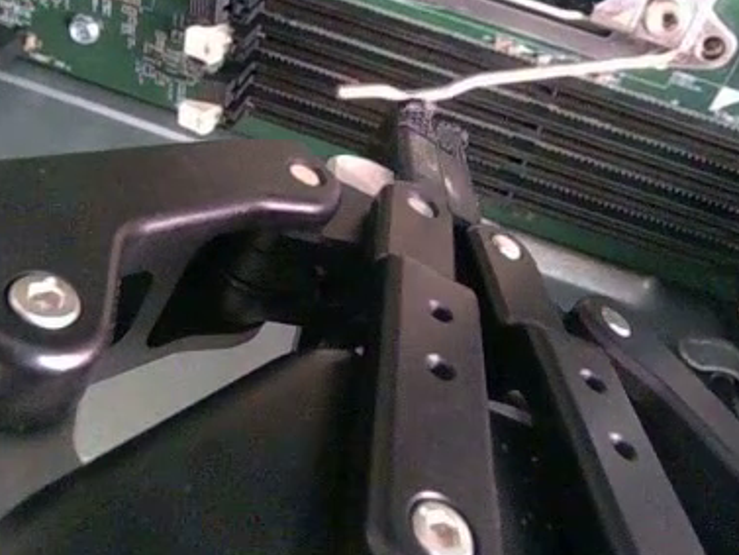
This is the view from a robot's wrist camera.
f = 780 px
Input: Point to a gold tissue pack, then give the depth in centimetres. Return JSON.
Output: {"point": null, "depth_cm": null}
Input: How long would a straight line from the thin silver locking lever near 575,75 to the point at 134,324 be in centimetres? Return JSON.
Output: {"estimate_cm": 12.0}
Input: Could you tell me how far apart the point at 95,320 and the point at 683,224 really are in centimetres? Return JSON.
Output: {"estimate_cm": 15.4}
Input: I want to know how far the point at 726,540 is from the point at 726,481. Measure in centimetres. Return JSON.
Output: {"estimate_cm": 0.7}
